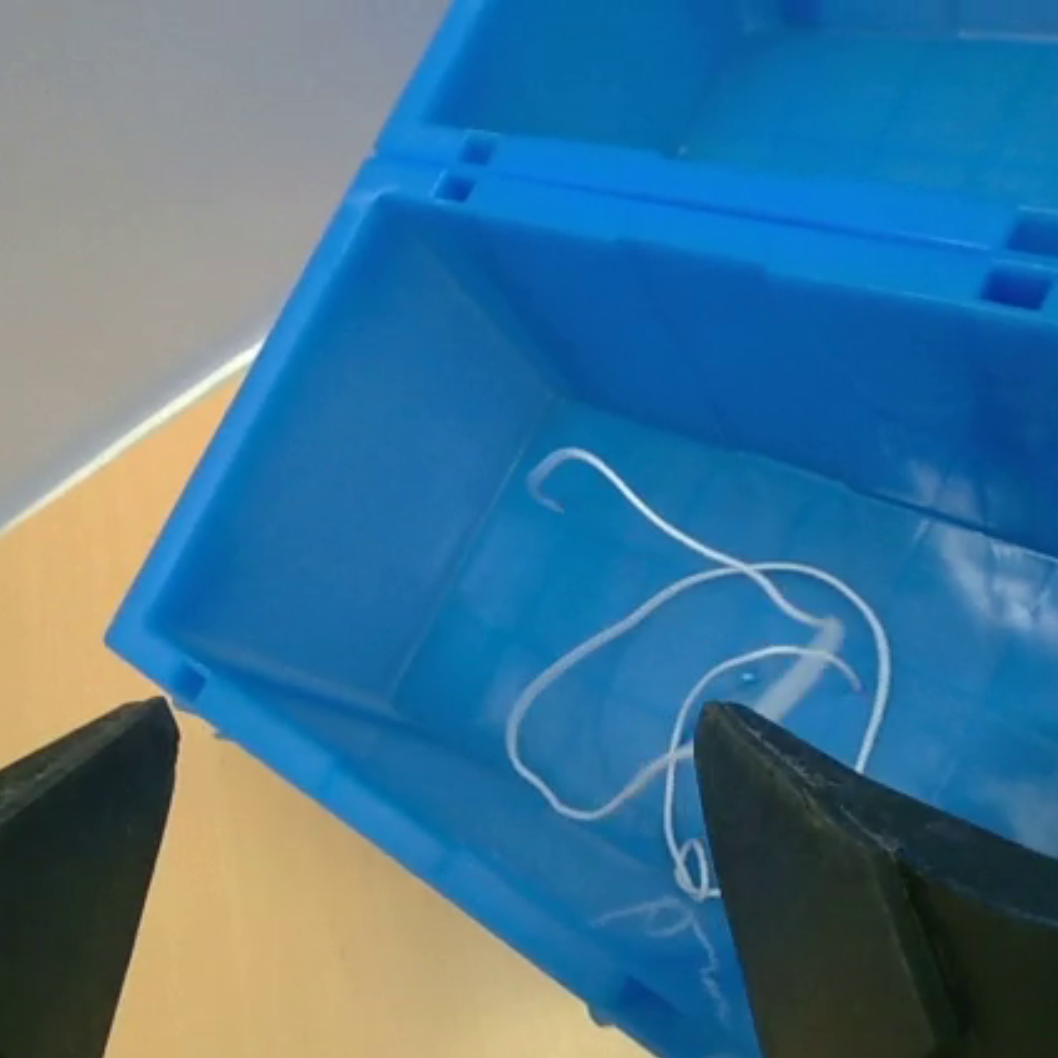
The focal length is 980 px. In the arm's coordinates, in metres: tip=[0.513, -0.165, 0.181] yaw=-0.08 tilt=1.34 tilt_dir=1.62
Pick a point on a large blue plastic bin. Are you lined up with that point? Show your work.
Large blue plastic bin: pixel (1016, 455)
Going straight down, the gripper lands at: (718, 863)
Gap right in the picture ≈ 0.093 m
Gap up in the picture ≈ 0.072 m
Picture right, in the arm's axes = (cos(yaw), sin(yaw)) = (cos(-0.08), sin(-0.08)) = (0.997, -0.080)
Picture up, in the arm's axes = (-sin(yaw), cos(yaw)) = (0.080, 0.997)
Move = gap right × picture right + gap up × picture up = 0.093 × (0.997, -0.080) + 0.072 × (0.080, 0.997) = (0.098, 0.064) m
New position = tip + move = (0.513, -0.165) + (0.098, 0.064) = (0.611, -0.101) m
Distance to move = √(0.098² + 0.064²) = 0.117 m
Lined up (within 0.02 m)? 0.117 ≥ 0.02, so no
